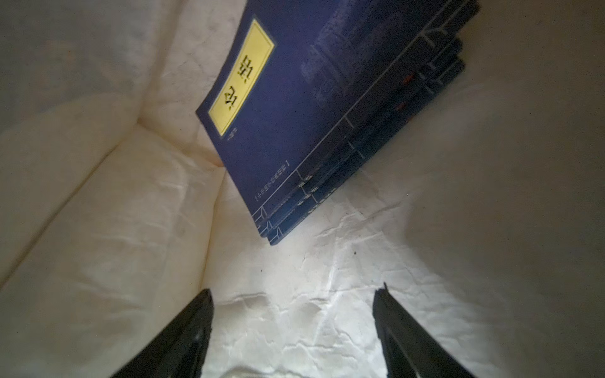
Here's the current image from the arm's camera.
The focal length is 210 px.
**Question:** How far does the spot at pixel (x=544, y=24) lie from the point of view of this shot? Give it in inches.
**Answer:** Depth: 3.8 inches.

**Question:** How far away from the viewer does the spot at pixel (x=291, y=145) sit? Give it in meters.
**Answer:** Somewhere near 0.150 meters.

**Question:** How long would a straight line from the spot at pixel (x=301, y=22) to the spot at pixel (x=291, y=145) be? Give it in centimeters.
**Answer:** They're about 7.1 centimeters apart.

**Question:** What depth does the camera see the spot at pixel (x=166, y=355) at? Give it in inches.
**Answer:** It's roughly 2.4 inches from the lens.

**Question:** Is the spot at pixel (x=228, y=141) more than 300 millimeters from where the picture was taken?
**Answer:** nope

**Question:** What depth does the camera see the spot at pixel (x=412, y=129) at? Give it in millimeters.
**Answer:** Looks like 132 millimeters.

